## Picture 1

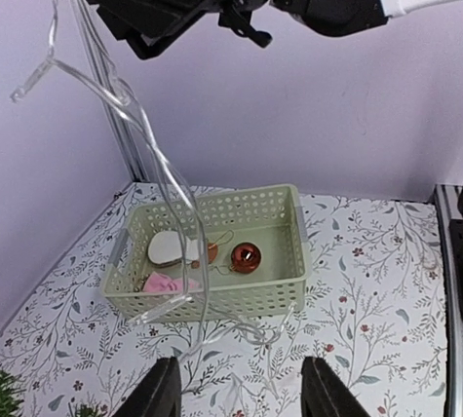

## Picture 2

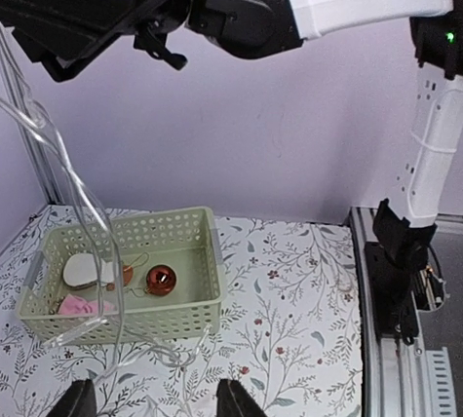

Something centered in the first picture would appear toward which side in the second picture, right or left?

left

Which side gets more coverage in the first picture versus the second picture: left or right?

left

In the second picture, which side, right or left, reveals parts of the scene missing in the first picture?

right

